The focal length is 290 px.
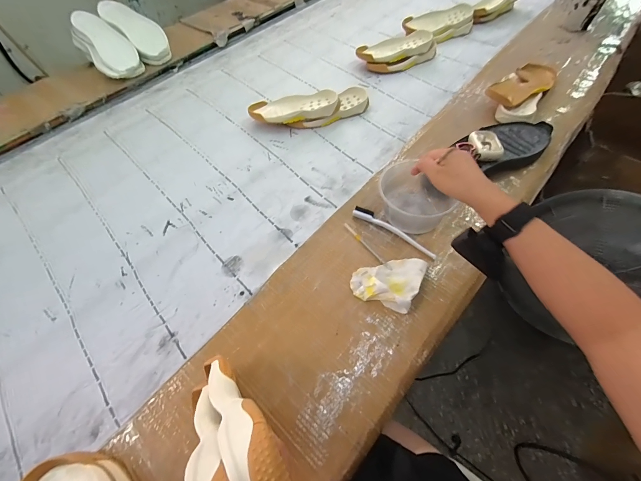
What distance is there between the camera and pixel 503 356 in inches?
42.14

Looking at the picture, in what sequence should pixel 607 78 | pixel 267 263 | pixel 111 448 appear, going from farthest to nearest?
1. pixel 607 78
2. pixel 267 263
3. pixel 111 448

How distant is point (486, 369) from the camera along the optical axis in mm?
1059

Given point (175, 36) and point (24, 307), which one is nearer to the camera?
point (24, 307)

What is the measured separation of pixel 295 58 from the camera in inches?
38.87

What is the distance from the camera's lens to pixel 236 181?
694 millimetres

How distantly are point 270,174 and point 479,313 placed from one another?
0.949 metres

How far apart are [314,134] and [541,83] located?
57.7 cm

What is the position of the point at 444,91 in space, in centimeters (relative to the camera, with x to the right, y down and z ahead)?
(36.2, -43.4, 85.4)

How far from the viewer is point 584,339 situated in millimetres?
302

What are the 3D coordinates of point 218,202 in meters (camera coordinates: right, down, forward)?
(-0.230, -0.086, 0.658)

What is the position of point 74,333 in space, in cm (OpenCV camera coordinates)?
(-43.2, 16.2, 51.7)

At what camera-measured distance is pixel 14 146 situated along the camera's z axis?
32.25 inches

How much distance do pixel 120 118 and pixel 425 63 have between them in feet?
3.161

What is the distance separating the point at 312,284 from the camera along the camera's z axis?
1.624 feet

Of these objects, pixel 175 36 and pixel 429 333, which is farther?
pixel 175 36

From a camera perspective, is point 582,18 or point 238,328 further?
point 582,18

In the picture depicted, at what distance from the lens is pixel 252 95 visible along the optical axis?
0.888m

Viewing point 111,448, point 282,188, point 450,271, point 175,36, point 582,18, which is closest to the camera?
point 111,448

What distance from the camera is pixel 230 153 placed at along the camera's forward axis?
75.3 centimetres

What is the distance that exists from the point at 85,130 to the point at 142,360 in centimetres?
73.6

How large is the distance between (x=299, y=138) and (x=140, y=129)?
0.461 metres

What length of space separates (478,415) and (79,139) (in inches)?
58.70
